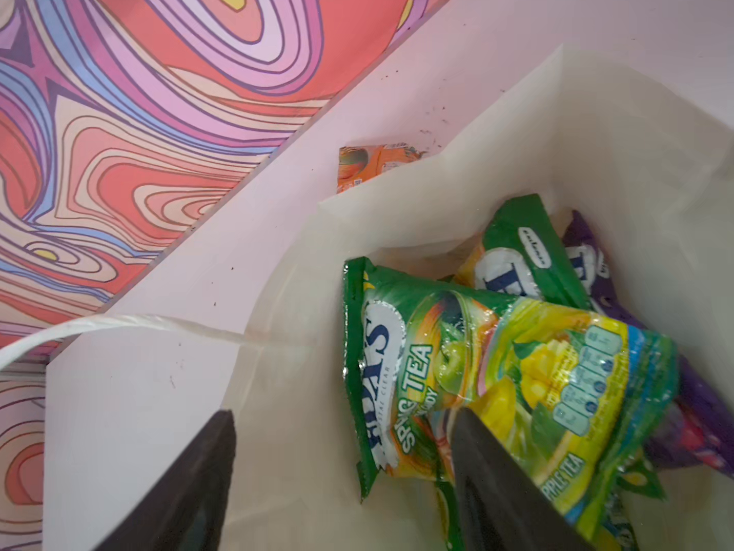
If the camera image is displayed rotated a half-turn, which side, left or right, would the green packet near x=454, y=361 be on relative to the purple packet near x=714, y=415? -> right
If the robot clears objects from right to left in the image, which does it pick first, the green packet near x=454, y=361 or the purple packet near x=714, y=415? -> the purple packet
